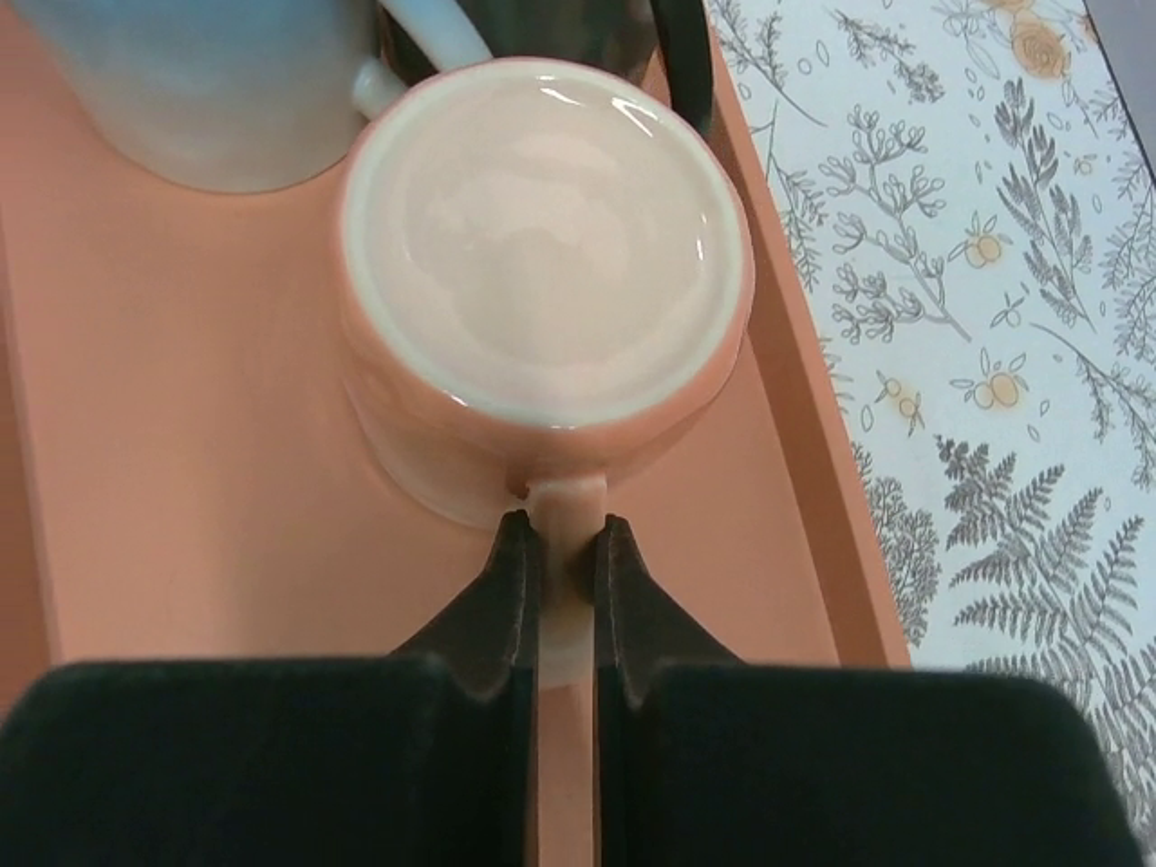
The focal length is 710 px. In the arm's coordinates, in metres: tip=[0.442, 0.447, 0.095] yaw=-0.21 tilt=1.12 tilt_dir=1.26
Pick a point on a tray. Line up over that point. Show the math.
Tray: pixel (214, 515)
Going straight down, the gripper lands at: (572, 532)
Error right in the image ≈ -0.087 m
Error up in the image ≈ 0.008 m
Image right, in the arm's axes = (cos(yaw), sin(yaw)) = (cos(-0.21), sin(-0.21)) = (0.978, -0.208)
Image up, in the arm's axes = (-sin(yaw), cos(yaw)) = (0.208, 0.978)
Move = error right × image right + error up × image up = -0.087 × (0.978, -0.208) + 0.008 × (0.208, 0.978) = (-0.083, 0.026) m
Target = tip + move = (0.442, 0.447) + (-0.083, 0.026) = (0.359, 0.473) m
Length of the move = √((-0.083)² + 0.026²) = 0.087 m
Lined up already (within 0.02 m)? 0.087 ≥ 0.02, so no
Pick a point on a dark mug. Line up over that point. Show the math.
Dark mug: pixel (604, 35)
Going straight down, the gripper lands at: (572, 532)
Error right in the image ≈ 0.005 m
Error up in the image ≈ 0.116 m
Image right, in the arm's axes = (cos(yaw), sin(yaw)) = (cos(-0.21), sin(-0.21)) = (0.978, -0.208)
Image up, in the arm's axes = (-sin(yaw), cos(yaw)) = (0.208, 0.978)
Move = error right × image right + error up × image up = 0.005 × (0.978, -0.208) + 0.116 × (0.208, 0.978) = (0.029, 0.112) m
Target = tip + move = (0.442, 0.447) + (0.029, 0.112) = (0.471, 0.559) m
Length of the move = √(0.029² + 0.112²) = 0.116 m
Lined up already (within 0.02 m)? 0.116 ≥ 0.02, so no
